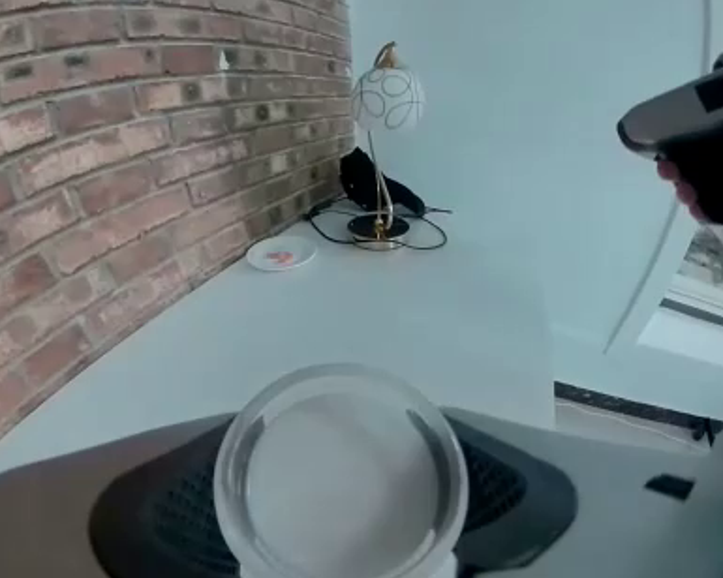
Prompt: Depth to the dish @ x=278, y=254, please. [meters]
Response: 0.579 m, roughly.

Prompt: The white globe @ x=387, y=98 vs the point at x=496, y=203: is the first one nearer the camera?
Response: yep

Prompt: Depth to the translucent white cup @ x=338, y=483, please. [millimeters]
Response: 90 mm, roughly.

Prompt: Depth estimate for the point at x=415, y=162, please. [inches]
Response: Roughly 33.8 in from the viewpoint.

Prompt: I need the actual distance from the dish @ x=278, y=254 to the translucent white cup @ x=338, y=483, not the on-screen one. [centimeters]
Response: Just about 53.7 cm.

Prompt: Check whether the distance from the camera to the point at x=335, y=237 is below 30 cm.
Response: nope

